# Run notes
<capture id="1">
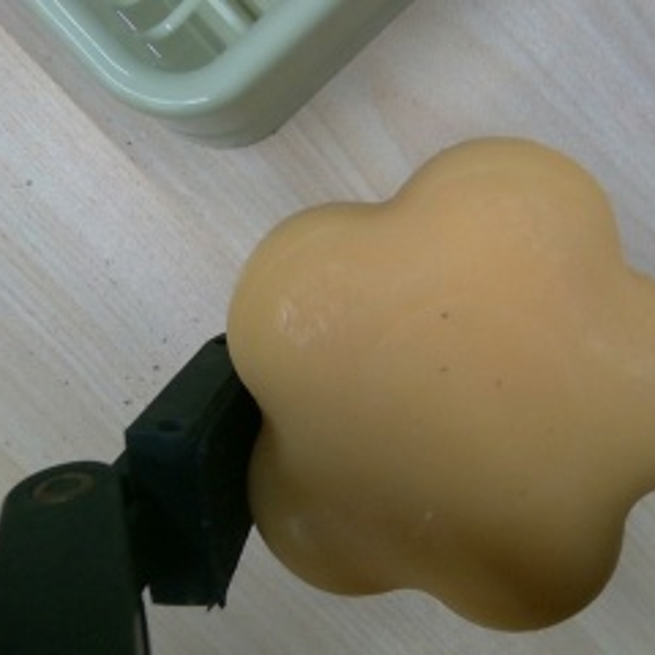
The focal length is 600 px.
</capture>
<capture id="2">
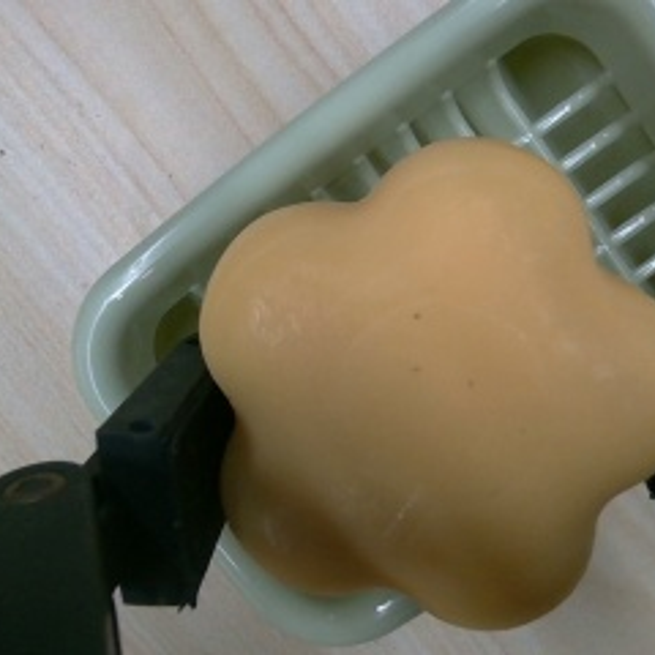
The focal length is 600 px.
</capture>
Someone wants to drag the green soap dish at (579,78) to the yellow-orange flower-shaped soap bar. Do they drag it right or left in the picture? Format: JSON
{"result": "left"}

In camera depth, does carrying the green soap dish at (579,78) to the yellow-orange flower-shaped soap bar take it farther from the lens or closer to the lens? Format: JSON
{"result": "closer"}

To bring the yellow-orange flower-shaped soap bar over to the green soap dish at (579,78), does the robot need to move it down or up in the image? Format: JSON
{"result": "up"}

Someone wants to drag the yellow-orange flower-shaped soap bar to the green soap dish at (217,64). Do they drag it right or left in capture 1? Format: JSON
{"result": "left"}

